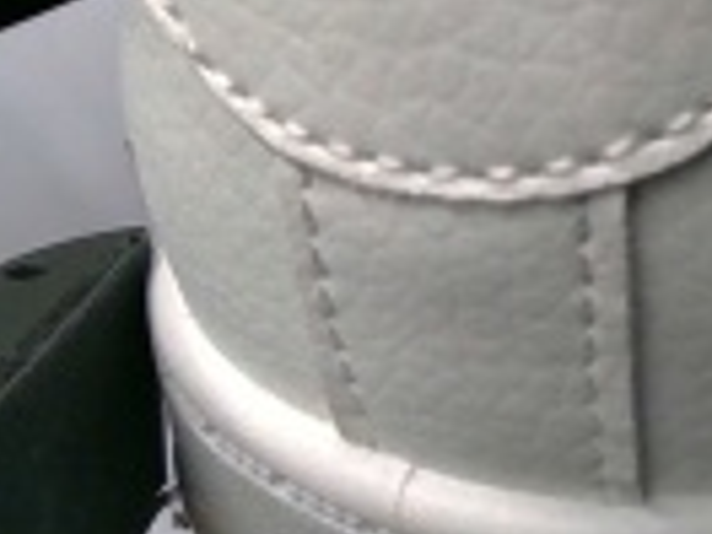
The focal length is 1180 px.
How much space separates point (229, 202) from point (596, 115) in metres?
0.02

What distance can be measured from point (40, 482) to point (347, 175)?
33 mm

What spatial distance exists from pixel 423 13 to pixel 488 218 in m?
0.01

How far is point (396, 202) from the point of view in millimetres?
61

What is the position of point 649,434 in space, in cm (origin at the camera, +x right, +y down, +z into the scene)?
(1.7, 0.9, 6.5)

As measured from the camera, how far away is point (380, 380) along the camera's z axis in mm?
69

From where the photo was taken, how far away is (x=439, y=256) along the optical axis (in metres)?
0.06

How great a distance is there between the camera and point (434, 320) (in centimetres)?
6.5

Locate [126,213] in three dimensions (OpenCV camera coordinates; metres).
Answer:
(-0.093, -0.023, 0.508)

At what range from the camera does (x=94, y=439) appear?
3.44 inches

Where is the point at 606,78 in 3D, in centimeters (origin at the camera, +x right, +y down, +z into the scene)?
(1.2, -0.9, 5.4)

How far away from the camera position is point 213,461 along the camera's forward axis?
0.08 metres

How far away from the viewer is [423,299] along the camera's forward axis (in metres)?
0.06

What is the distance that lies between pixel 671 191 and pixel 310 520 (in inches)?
1.32

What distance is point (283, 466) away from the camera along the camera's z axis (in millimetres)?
76

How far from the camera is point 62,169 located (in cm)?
54.4
